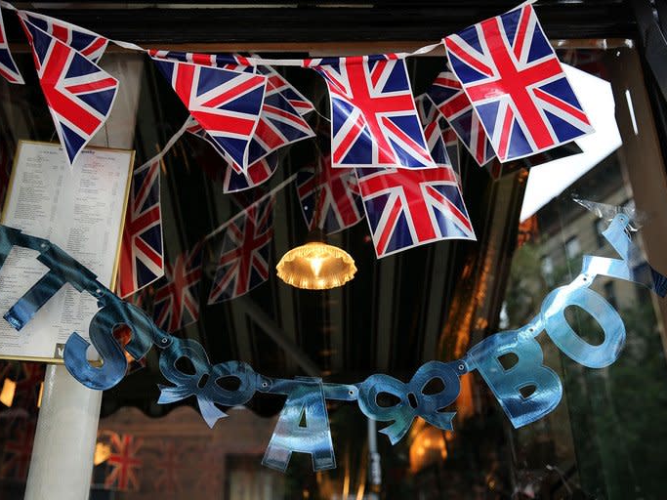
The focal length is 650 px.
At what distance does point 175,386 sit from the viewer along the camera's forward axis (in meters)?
1.88

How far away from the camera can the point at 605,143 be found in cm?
260

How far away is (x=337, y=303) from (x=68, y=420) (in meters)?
3.21

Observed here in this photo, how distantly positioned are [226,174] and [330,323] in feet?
8.07

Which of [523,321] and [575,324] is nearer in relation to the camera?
[575,324]

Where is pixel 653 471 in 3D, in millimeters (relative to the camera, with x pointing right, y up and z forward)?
(1441, -995, 2873)

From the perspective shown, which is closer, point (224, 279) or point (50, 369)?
point (50, 369)

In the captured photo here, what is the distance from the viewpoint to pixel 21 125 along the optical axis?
264 cm

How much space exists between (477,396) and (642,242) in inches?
143

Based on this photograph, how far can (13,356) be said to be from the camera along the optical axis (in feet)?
6.71

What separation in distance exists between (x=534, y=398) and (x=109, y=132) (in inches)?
71.5

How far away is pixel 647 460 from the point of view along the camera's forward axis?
3.14m

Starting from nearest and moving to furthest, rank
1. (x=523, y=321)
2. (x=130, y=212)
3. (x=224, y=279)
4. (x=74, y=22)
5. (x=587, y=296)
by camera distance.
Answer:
(x=587, y=296)
(x=74, y=22)
(x=130, y=212)
(x=224, y=279)
(x=523, y=321)

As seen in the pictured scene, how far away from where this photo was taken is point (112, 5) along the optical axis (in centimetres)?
237

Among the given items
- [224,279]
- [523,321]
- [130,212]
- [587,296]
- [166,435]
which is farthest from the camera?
[166,435]

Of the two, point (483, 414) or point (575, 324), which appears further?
point (483, 414)

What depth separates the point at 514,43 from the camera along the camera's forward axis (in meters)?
2.15

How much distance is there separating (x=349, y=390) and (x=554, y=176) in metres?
1.74

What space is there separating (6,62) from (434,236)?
156 cm

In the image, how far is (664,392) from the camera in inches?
94.4

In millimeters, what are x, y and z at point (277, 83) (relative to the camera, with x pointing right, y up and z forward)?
(-219, 657, 2552)

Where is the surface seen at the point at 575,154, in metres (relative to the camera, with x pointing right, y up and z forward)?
(1.06, 0.42, 2.81)

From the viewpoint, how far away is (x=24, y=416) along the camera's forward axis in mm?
5090
